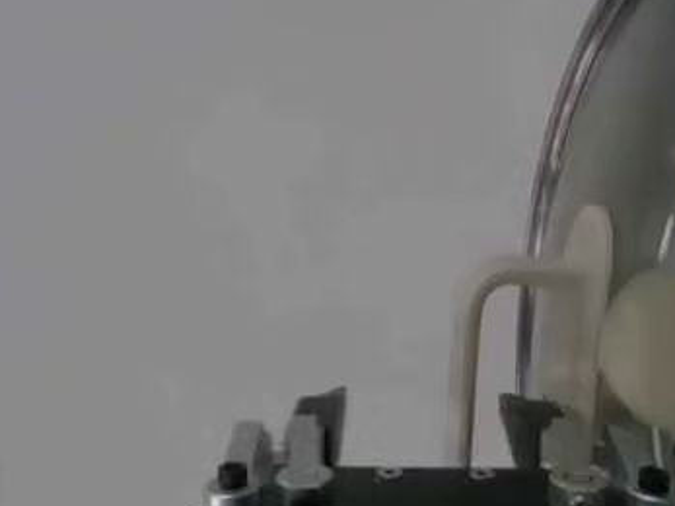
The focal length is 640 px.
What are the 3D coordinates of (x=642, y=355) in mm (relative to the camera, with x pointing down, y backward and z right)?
(44, -268, 133)

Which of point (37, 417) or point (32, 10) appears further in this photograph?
point (37, 417)

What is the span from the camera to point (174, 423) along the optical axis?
564mm

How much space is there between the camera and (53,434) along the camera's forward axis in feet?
1.861

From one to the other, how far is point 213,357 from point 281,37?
262 mm

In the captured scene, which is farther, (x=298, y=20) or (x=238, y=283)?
(x=238, y=283)

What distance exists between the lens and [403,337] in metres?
0.542

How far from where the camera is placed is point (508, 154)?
49.8 centimetres

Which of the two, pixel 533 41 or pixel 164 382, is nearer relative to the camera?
pixel 533 41

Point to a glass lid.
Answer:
(644, 39)

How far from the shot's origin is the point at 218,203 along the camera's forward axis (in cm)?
50.4

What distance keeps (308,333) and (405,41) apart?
24.6cm

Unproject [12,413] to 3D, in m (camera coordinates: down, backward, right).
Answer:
(0.136, -0.566, -0.275)

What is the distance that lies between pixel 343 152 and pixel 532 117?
0.150 metres

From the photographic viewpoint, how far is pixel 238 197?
503 millimetres

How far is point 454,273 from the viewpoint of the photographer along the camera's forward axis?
20.67 inches

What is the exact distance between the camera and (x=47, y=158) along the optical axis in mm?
506

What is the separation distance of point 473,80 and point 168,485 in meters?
0.434
